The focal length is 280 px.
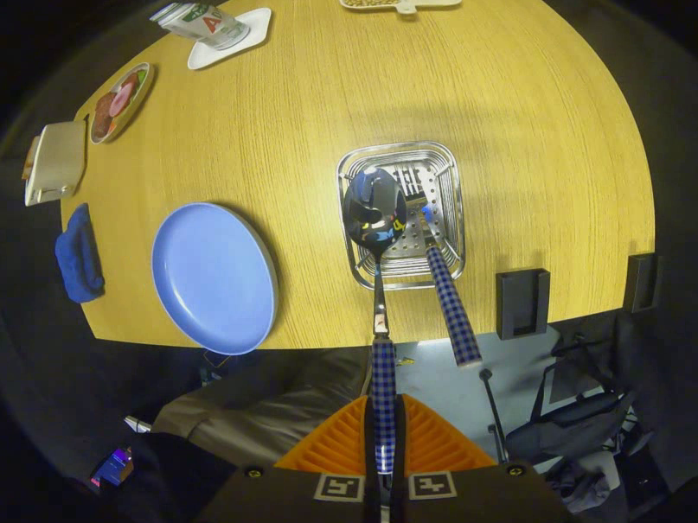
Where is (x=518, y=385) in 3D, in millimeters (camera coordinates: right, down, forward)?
(773, 649, 1019)

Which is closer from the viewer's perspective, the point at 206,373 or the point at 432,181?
the point at 432,181

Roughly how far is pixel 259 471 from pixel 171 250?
0.38 m

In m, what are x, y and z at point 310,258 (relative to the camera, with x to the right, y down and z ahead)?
(-0.043, -0.005, 0.310)

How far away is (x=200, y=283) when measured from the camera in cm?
35.4

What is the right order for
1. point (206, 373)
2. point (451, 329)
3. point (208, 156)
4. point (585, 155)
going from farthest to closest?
point (206, 373), point (208, 156), point (585, 155), point (451, 329)

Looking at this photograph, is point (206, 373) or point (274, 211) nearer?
point (274, 211)

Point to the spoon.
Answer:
(376, 225)

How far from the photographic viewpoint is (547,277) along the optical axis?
228mm

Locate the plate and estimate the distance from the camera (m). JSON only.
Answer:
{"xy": [214, 277], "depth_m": 0.345}

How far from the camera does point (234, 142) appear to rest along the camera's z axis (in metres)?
0.30

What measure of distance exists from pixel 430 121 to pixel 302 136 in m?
0.13

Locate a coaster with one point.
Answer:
(208, 57)

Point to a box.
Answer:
(56, 162)

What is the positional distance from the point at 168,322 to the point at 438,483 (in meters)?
0.49

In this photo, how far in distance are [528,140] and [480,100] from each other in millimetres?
67

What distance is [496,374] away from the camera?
1045mm

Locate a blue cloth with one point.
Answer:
(79, 255)

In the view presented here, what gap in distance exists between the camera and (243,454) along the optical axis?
0.912 ft

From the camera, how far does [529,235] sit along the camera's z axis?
0.24 meters

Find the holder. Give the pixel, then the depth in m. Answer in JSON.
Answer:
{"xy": [451, 192], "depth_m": 0.231}

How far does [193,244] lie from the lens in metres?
0.34

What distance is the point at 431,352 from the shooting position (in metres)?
1.08
